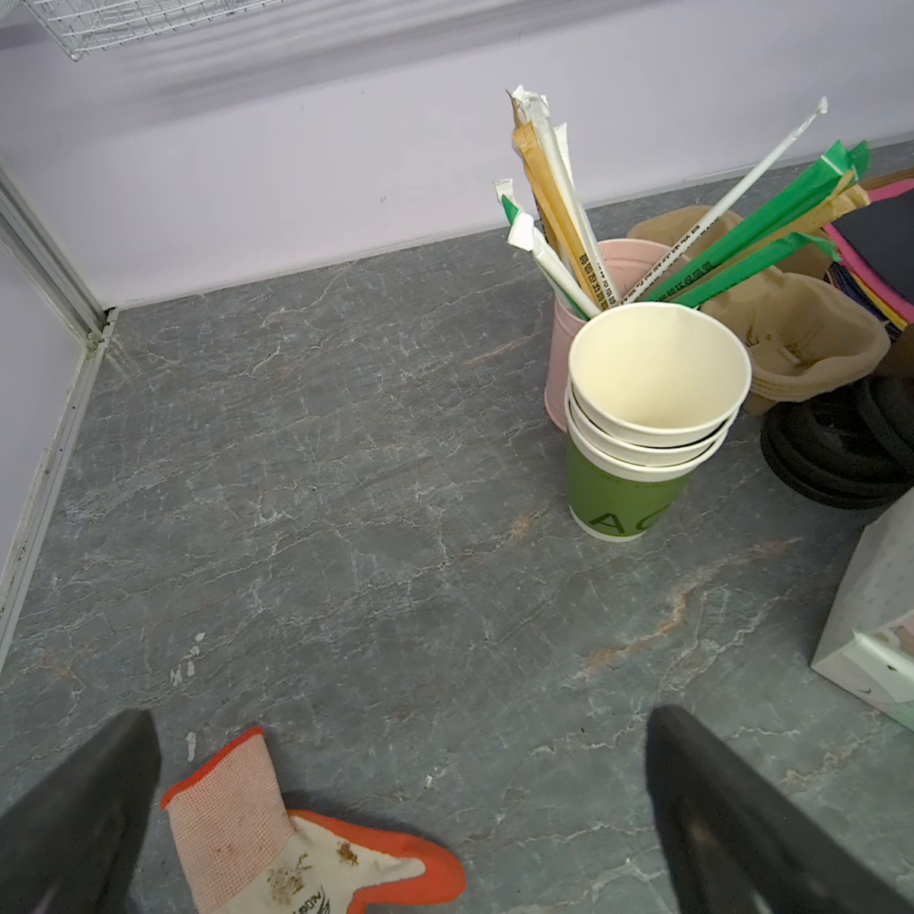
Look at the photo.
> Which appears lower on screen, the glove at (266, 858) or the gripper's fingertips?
the glove at (266, 858)
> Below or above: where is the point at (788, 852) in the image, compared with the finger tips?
below
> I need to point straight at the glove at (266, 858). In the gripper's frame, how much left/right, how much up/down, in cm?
left: 6.7 and down: 23.0
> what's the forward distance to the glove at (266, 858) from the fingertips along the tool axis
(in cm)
9.6
